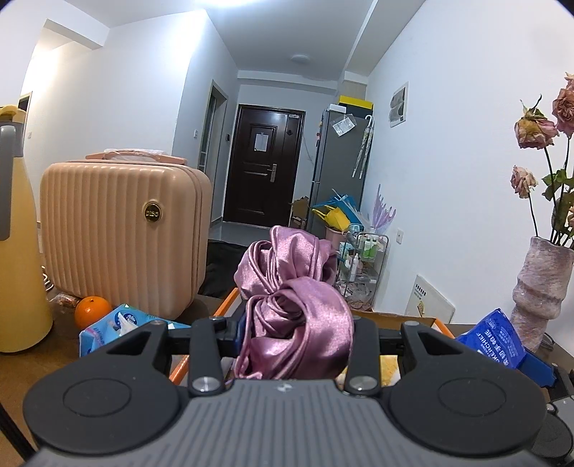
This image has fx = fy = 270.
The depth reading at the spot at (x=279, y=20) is 7.2 feet.
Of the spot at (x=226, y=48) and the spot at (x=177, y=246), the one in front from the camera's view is the spot at (x=177, y=246).
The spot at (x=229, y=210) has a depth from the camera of 15.2 feet.
